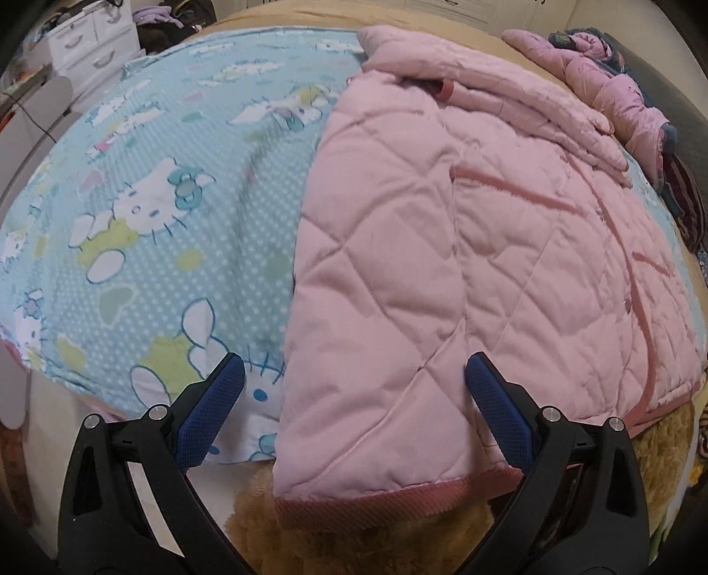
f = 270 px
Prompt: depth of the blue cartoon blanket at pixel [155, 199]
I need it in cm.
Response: 15.3 cm.

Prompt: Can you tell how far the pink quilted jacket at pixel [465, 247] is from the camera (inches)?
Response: 5.3 in.

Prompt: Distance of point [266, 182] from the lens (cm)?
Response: 16.9 cm.

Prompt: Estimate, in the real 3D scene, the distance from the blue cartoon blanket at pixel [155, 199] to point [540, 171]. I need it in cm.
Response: 31.8 cm.

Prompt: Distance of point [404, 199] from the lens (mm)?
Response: 139 mm.

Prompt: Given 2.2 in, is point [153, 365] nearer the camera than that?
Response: No.

